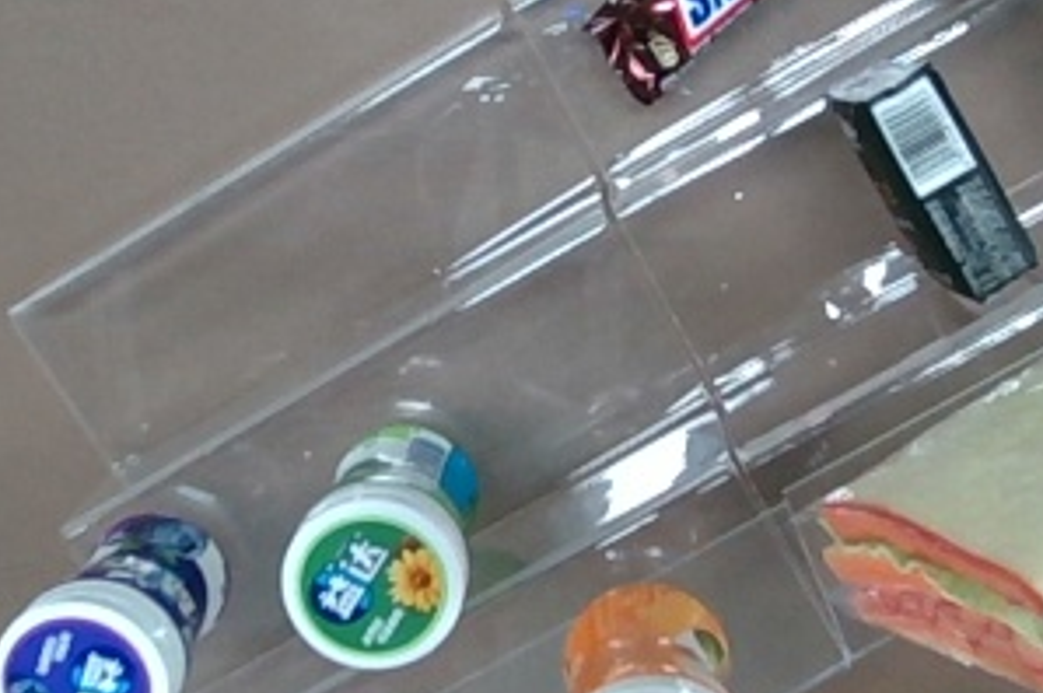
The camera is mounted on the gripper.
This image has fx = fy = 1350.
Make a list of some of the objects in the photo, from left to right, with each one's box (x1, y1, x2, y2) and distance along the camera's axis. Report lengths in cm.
- white plastic object: [280, 427, 476, 668]; 40.8 cm
- small black box: [830, 63, 1036, 301]; 41.1 cm

